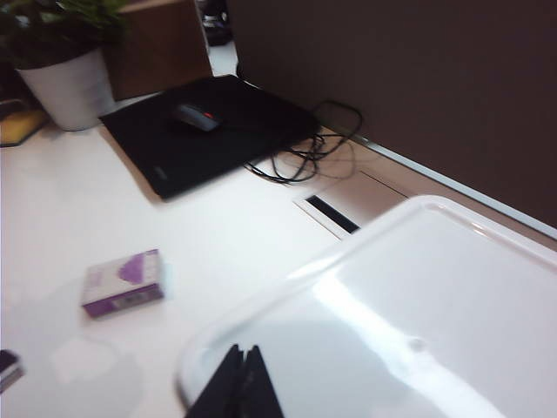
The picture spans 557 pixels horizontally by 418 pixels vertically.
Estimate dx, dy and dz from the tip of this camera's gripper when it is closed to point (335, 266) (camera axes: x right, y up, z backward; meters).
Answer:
(0.035, 0.007, -0.104)

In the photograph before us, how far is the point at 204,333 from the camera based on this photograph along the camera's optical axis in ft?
0.587

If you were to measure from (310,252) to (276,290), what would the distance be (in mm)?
246

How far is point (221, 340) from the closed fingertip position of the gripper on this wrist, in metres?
0.084

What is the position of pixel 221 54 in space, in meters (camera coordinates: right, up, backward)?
(-0.166, 0.411, -1.065)

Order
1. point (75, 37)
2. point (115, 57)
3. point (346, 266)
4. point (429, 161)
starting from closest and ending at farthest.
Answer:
point (346, 266) < point (429, 161) < point (75, 37) < point (115, 57)

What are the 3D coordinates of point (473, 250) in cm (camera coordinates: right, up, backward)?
(9.3, -2.1, -19.6)

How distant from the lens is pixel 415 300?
179 mm

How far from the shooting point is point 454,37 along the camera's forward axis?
378 mm

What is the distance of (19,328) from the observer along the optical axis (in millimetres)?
409

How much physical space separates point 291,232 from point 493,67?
26.0cm

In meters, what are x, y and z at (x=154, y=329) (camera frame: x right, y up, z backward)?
(-0.124, -0.118, -0.383)

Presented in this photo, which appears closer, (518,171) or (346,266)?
(346,266)

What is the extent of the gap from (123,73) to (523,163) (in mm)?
781

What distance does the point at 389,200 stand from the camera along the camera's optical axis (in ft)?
1.586

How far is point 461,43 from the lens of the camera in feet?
1.231

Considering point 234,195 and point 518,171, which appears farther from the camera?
point 234,195

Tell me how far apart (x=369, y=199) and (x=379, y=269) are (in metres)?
0.304

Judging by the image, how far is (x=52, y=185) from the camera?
639mm

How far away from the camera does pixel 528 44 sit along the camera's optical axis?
1.058 ft

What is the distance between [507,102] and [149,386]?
403 millimetres

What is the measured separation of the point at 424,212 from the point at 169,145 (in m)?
0.504

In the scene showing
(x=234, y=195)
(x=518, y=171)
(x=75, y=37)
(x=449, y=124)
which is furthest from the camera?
(x=75, y=37)

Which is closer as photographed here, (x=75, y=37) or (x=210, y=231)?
(x=210, y=231)

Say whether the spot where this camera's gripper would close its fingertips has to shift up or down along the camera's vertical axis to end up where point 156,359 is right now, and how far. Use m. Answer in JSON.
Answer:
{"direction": "down", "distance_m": 0.099}

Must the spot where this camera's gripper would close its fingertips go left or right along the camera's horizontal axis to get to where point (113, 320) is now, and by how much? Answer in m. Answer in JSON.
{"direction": "left", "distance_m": 0.162}

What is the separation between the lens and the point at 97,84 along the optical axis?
78.6 centimetres
